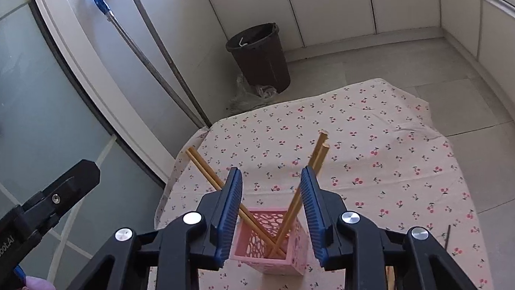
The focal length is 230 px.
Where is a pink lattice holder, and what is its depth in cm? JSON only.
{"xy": [249, 247], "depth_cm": 27.7}
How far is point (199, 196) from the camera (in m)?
0.47
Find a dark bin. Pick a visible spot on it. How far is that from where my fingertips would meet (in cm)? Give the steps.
Where the fingertips would meet: at (273, 181), depth ≈ 12.9 cm
Dark bin: at (256, 49), depth ≈ 94.8 cm
Ahead = object depth - fingertip depth = 94.8 - 12.9 = 81.9 cm
Right of the fingertips ≈ -6.8 cm
Down from the fingertips ≈ -32.3 cm
Total distance = √(ahead² + right² + down²) = √(81.9² + (-6.8)² + (-32.3)²) = 88.3 cm
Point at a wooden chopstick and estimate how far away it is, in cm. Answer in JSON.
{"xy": [195, 156], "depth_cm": 28.0}
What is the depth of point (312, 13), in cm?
107.1
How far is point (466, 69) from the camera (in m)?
0.78
